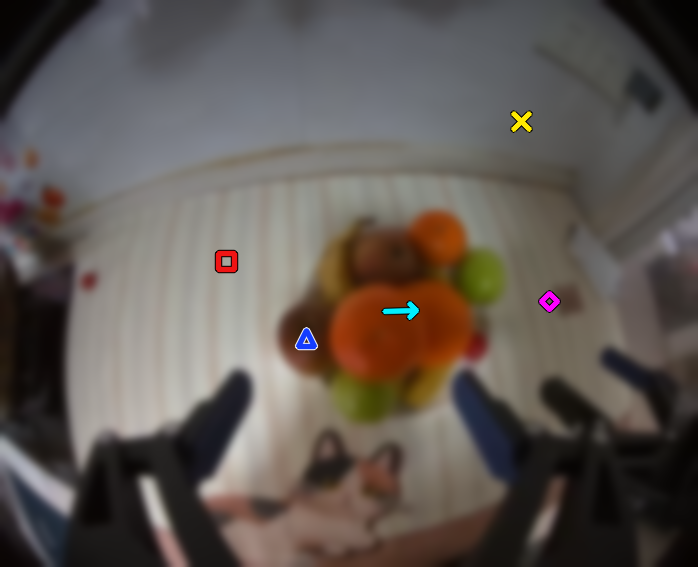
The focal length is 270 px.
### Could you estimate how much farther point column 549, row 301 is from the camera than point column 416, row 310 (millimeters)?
From the viewpoint, point column 549, row 301 is farther than point column 416, row 310 by approximately 149 mm.

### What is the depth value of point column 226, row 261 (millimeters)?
The z-distance from the camera to point column 226, row 261 is 304 mm.

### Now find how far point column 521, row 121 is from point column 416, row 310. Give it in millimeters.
Measured in 3D, the distance from point column 416, row 310 to point column 521, row 121 is 362 mm.

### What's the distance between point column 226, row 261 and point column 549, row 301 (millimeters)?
The 3D distance between point column 226, row 261 and point column 549, row 301 comes to 456 mm.

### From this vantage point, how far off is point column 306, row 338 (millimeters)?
The distance between the lens and point column 306, row 338 is 194 mm.

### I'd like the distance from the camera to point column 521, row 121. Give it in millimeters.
The camera sees point column 521, row 121 at a depth of 277 mm.

